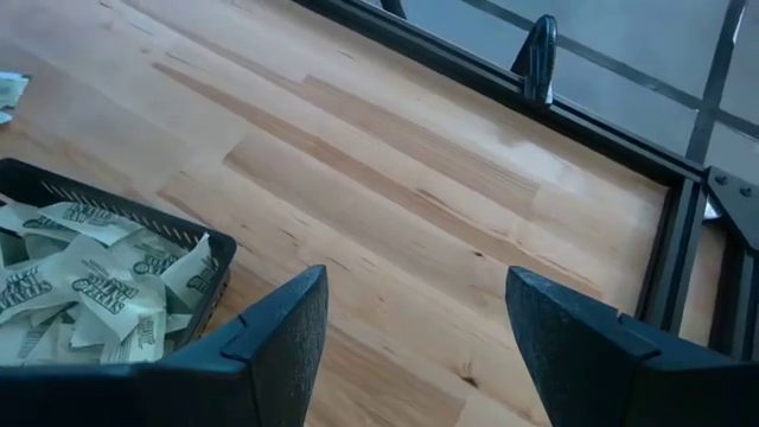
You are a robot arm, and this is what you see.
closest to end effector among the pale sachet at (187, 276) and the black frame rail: The pale sachet.
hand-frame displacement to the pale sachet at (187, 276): 12.1 cm to the left / 5.1 cm down / 8.9 cm forward.
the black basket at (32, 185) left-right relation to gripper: Left.
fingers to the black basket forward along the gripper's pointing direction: 12.7 cm.
